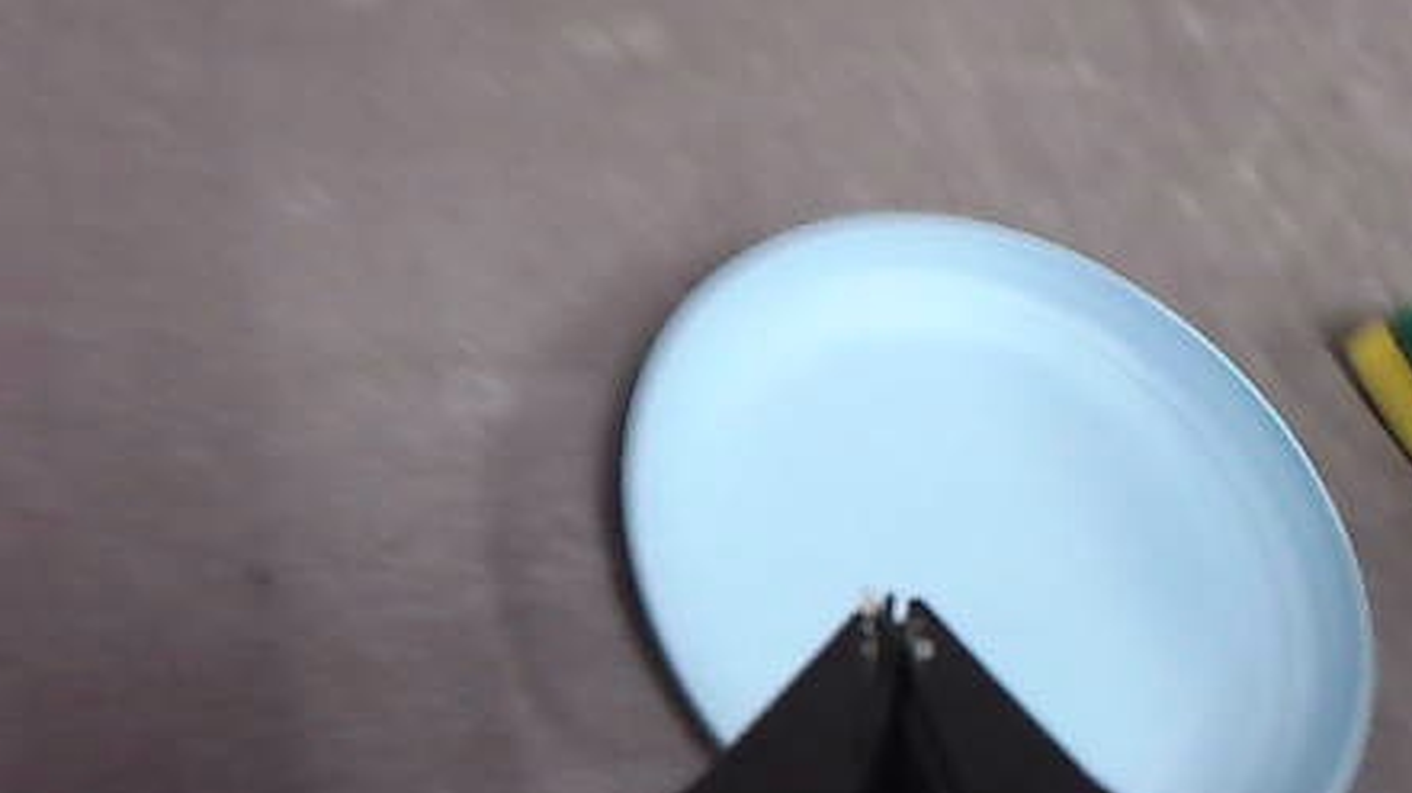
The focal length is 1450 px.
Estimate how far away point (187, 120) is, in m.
0.378
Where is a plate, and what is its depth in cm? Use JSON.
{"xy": [938, 409], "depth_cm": 40.4}
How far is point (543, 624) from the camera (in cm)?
32.8
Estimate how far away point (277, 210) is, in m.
0.371
